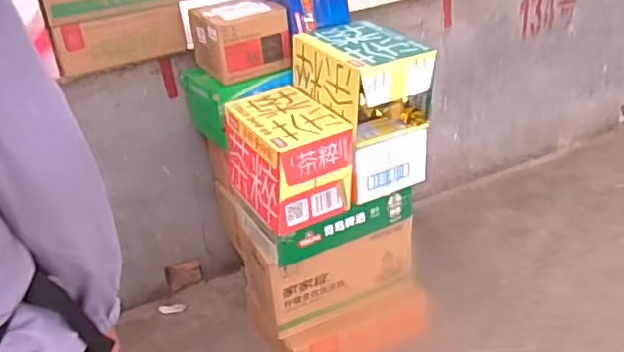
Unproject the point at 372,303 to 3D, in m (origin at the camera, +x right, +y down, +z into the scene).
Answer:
(0.160, 0.341, 1.684)

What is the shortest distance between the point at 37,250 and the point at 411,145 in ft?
3.411

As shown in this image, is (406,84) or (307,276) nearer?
(406,84)

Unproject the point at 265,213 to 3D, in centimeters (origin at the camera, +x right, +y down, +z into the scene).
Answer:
(-10.7, 8.6, 146.0)

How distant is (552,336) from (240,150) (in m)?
0.940

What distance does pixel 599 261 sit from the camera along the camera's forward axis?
1.990 meters

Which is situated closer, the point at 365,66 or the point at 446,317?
the point at 365,66

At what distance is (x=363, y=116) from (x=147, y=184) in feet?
2.451

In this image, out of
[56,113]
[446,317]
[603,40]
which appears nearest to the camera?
[56,113]

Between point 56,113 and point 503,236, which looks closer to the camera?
point 56,113

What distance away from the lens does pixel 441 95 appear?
220.7 centimetres

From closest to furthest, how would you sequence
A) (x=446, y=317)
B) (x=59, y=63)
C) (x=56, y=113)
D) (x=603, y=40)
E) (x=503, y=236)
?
1. (x=56, y=113)
2. (x=59, y=63)
3. (x=446, y=317)
4. (x=503, y=236)
5. (x=603, y=40)

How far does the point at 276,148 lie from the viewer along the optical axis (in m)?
1.342

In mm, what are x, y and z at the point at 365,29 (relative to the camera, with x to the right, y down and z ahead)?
(132, -363, 1563)

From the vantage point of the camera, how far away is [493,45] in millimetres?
2205

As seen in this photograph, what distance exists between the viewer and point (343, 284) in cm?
165.5

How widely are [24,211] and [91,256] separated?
0.350 feet

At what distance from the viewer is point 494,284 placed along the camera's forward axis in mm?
1922

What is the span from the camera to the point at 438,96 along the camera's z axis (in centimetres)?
220.3

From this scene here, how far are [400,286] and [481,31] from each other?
3.202 ft

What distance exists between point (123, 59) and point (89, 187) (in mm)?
1109

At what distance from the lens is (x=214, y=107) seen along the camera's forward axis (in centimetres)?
159.5

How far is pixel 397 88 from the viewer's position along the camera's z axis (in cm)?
141.7
